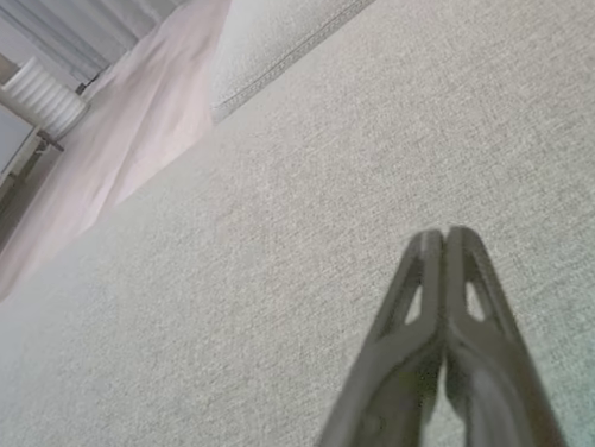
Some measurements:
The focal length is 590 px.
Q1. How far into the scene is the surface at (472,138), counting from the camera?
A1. about 0.200 meters

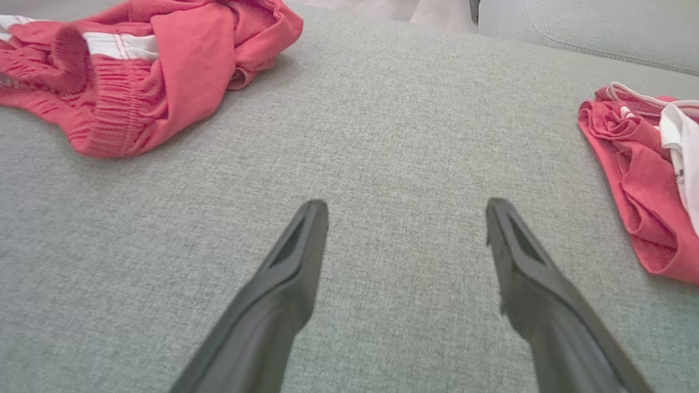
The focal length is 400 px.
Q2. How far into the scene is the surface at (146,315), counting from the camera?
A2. about 0.163 meters

